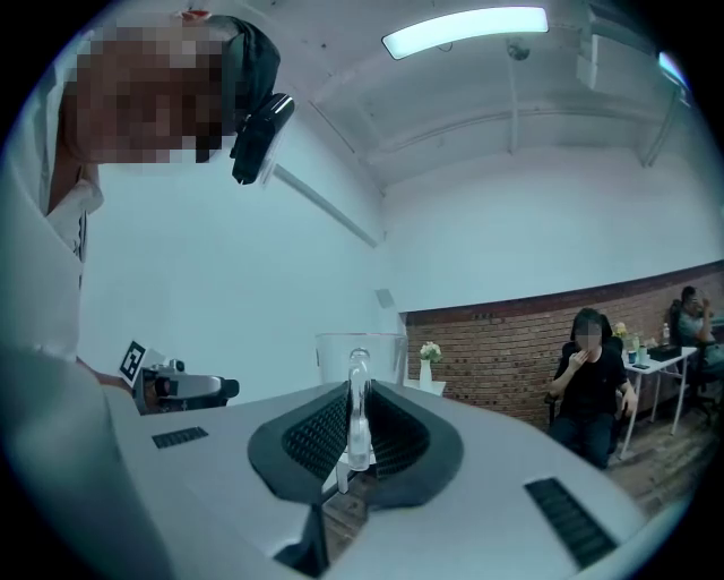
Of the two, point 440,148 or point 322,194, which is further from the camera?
point 440,148

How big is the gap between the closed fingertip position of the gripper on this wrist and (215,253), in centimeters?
75.6

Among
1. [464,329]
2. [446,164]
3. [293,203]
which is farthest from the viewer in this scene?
[446,164]

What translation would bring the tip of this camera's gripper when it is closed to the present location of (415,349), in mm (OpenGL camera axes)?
(567, -528, -1566)

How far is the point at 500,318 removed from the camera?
1278mm

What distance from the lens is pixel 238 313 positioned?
61.5 cm

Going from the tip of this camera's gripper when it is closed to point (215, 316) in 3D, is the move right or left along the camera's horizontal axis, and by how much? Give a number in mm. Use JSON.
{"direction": "left", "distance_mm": 552}

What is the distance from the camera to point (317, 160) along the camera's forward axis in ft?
3.377

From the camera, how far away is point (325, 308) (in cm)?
105.1

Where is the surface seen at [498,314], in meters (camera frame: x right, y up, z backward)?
(1.235, -0.191, -1.297)

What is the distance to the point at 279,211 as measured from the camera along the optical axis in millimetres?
828

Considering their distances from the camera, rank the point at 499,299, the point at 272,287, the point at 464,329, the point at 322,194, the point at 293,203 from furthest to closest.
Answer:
the point at 464,329, the point at 499,299, the point at 322,194, the point at 293,203, the point at 272,287

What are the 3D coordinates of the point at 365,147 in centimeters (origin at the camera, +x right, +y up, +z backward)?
(5.3, 171.6, -166.2)

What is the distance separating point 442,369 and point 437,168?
2284 mm

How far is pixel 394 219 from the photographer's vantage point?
1.909 metres

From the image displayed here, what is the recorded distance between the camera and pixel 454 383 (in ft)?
4.590

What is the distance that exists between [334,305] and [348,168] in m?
1.263

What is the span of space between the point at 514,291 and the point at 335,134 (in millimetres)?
2124

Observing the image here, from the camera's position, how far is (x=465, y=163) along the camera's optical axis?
1515 mm

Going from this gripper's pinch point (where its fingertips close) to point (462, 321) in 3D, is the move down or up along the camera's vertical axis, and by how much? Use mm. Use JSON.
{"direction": "down", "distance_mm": 212}

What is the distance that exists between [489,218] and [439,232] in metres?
0.512

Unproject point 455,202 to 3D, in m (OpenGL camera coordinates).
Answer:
(0.984, 0.955, -1.539)

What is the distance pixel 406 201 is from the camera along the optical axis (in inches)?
73.23

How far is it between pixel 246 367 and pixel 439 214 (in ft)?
6.590

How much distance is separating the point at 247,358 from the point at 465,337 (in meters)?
1.671

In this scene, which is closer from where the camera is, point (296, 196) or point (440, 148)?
point (296, 196)

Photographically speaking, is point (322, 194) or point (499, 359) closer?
point (322, 194)
